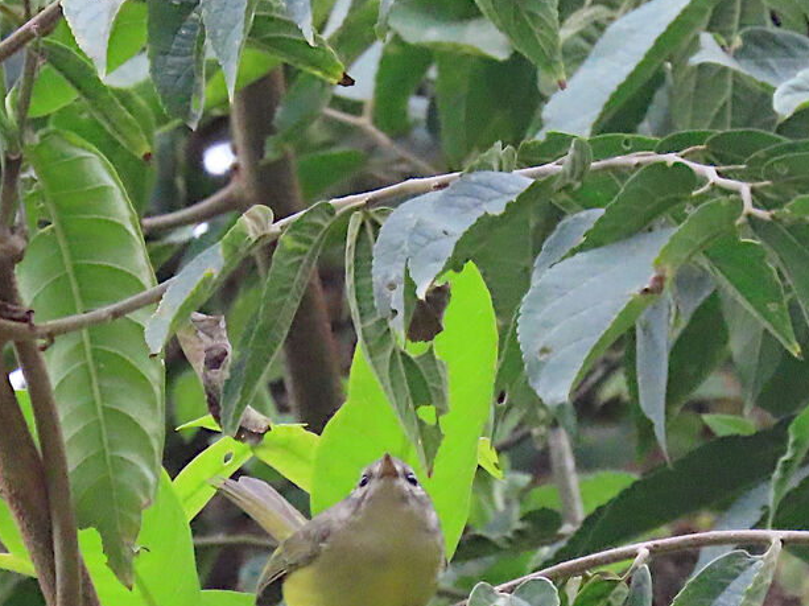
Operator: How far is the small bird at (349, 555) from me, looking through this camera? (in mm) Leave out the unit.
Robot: 626
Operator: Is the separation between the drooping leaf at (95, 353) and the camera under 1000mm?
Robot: yes
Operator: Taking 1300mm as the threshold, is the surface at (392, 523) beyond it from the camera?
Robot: no
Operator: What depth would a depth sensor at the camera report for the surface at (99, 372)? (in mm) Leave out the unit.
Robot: 524
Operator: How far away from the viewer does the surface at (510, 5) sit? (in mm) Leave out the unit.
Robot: 531
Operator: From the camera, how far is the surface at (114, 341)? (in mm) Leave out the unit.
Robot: 525
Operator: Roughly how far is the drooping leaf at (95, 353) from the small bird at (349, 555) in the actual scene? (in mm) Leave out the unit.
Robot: 124
